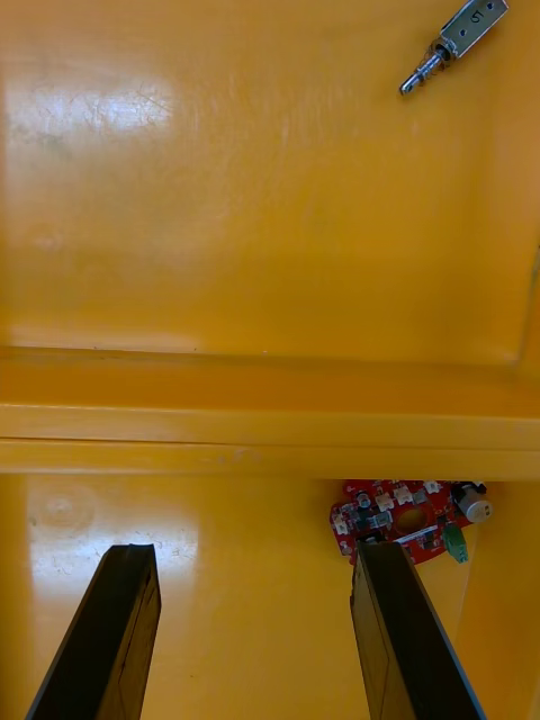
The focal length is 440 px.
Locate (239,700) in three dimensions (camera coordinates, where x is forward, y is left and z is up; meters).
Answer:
(0.294, 0.014, -0.237)

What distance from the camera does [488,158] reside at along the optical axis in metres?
0.220

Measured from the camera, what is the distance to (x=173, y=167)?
21.2 cm

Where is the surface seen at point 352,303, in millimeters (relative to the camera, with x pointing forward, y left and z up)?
(234, -49, 24)

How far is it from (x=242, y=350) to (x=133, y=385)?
6.3 centimetres

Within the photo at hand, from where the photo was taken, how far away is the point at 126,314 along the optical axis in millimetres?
229

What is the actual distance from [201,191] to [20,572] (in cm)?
24.3

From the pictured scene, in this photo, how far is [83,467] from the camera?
0.181 m

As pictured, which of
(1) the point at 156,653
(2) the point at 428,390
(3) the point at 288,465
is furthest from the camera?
(1) the point at 156,653

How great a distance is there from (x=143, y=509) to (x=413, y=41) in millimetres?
280

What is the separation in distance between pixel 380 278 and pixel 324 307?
3.3 centimetres

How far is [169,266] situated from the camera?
224mm

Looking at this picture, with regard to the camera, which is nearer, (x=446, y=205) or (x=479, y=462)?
(x=479, y=462)

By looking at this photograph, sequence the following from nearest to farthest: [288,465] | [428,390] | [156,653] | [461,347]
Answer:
1. [288,465]
2. [428,390]
3. [461,347]
4. [156,653]

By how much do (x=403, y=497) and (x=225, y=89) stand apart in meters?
0.229

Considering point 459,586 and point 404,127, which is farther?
point 459,586

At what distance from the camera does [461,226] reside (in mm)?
228

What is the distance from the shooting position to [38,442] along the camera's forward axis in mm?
177

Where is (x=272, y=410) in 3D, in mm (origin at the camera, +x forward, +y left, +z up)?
(180, -5, -25)

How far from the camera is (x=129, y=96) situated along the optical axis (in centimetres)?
20.4

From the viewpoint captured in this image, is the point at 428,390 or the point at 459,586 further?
the point at 459,586

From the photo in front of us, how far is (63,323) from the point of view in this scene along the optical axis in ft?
0.747
